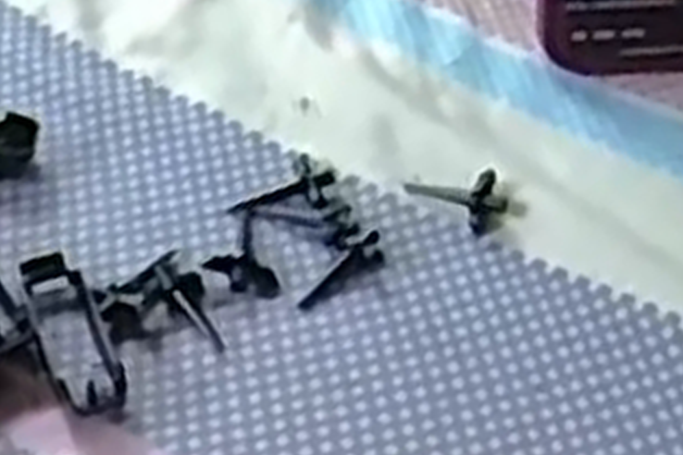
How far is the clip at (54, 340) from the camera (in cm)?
39.3
